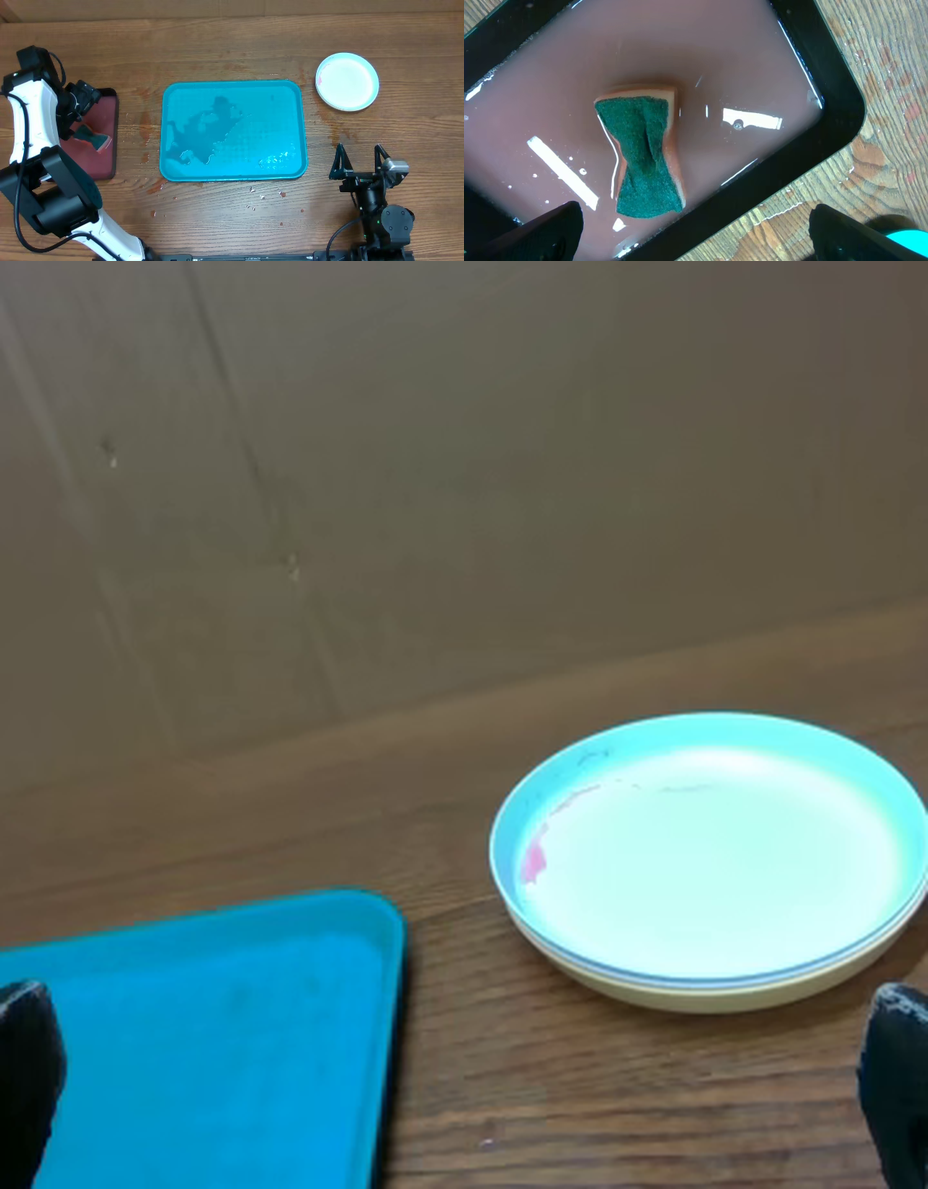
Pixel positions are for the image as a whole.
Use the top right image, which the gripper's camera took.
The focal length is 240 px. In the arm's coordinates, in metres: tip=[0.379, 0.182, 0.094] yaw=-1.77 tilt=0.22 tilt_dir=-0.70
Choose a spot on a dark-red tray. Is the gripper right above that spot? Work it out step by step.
Dark-red tray: pixel (826, 65)
Where the gripper would land: (683, 142)
Gap right in the image ~ 0.094 m
Gap up in the image ~ 0.060 m
Image right, in the arm's axes = (cos(yaw), sin(yaw)) = (cos(-1.77), sin(-1.77)) = (-0.198, -0.980)
Image up, in the arm's axes = (-sin(yaw), cos(yaw)) = (0.980, -0.198)
Move = gap right * image right + gap up * image up = 0.094 * (-0.198, -0.980) + 0.060 * (0.980, -0.198) = (0.040, -0.104) m
New position = tip + move = (0.379, 0.182) + (0.040, -0.104) = (0.419, 0.078) m
Distance to move = sqrt(0.040**2 + (-0.104)**2) = 0.111 m
Lined up (within 0.02 m)? 0.111 >= 0.02, so no
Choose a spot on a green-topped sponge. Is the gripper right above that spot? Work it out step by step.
Green-topped sponge: pixel (644, 156)
Where the gripper would land: (683, 142)
Gap right in the image ~ -0.026 m
Gap up in the image ~ 0.000 m
Image right, in the arm's axes = (cos(yaw), sin(yaw)) = (cos(-1.77), sin(-1.77)) = (-0.198, -0.980)
Image up, in the arm's axes = (-sin(yaw), cos(yaw)) = (0.980, -0.198)
Move = gap right * image right + gap up * image up = -0.026 * (-0.198, -0.980) + 0.000 * (0.980, -0.198) = (0.005, 0.025) m
New position = tip + move = (0.379, 0.182) + (0.005, 0.025) = (0.384, 0.207) m
Distance to move = sqrt(0.005**2 + 0.025**2) = 0.025 m
Lined up (within 0.02 m)? 0.025 >= 0.02, so no
